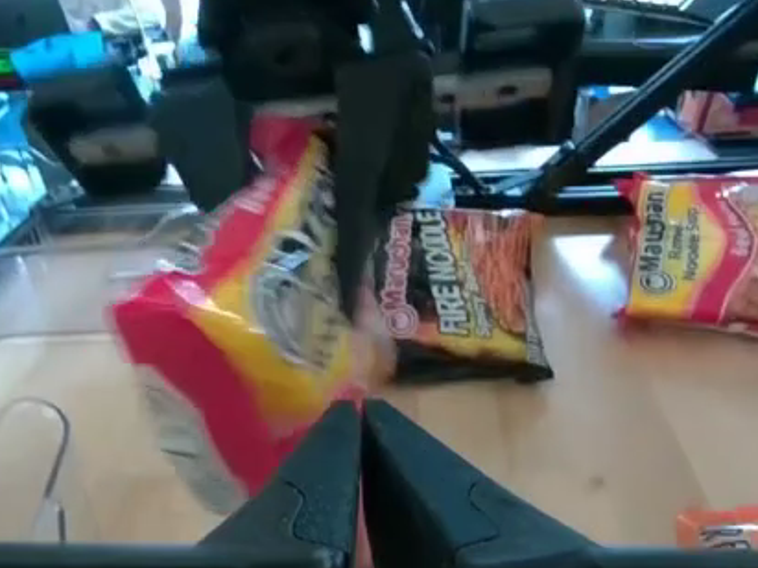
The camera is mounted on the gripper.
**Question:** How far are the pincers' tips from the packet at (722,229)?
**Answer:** 41.7 centimetres.

